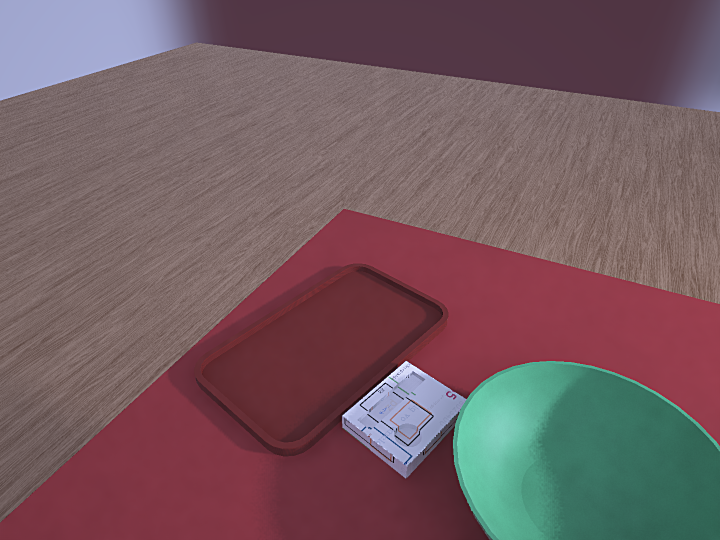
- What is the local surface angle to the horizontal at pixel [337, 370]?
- About 0 deg
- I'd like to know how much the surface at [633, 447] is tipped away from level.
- About 40 deg
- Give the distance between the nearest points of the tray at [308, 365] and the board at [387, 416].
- About 0.2 inches
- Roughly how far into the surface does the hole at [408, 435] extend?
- About 0.2 inches
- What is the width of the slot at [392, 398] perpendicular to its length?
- About 0.6 inches
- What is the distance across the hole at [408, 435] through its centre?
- About 0.9 inches
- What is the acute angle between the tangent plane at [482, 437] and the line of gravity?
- About 42 deg
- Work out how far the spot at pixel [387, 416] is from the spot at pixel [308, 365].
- About 4.1 inches
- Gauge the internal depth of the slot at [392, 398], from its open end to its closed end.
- About 0.2 inches
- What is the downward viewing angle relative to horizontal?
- About 36 deg
